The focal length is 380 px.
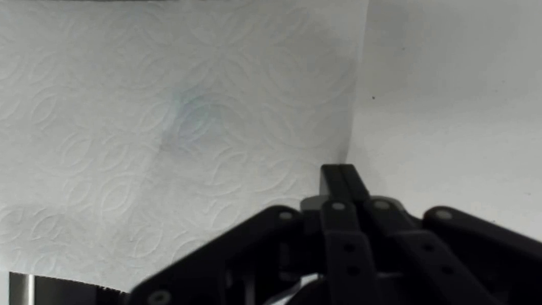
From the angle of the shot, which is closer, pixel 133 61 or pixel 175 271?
pixel 175 271

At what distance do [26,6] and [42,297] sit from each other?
198 mm

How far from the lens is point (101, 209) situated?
0.777 feet

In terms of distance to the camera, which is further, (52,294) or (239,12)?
(52,294)

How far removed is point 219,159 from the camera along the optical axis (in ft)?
0.74

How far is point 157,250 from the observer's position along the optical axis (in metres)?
0.23

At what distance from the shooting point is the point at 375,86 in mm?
213

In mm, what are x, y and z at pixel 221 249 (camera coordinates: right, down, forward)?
(-14, 27, 103)

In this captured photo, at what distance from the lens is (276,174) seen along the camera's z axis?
8.68 inches

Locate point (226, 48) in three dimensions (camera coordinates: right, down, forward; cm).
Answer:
(-2.6, -6.1, 22.0)

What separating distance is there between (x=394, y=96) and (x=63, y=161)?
0.681 feet

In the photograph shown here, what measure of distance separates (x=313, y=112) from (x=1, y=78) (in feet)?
0.66

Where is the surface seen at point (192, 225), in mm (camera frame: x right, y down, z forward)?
(-48, 44, 228)

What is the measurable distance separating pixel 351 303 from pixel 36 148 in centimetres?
23.9

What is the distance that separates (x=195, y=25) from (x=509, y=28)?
173 mm

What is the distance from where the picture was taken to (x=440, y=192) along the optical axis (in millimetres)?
215

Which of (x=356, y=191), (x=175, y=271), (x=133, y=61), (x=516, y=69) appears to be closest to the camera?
(x=175, y=271)

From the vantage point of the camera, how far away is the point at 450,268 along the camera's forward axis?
3.53 inches

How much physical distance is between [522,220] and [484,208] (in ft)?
0.07

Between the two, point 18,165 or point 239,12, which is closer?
point 239,12

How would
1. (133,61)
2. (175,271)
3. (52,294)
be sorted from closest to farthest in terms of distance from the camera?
(175,271)
(133,61)
(52,294)

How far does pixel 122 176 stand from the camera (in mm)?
235

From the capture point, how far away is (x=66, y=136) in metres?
0.24
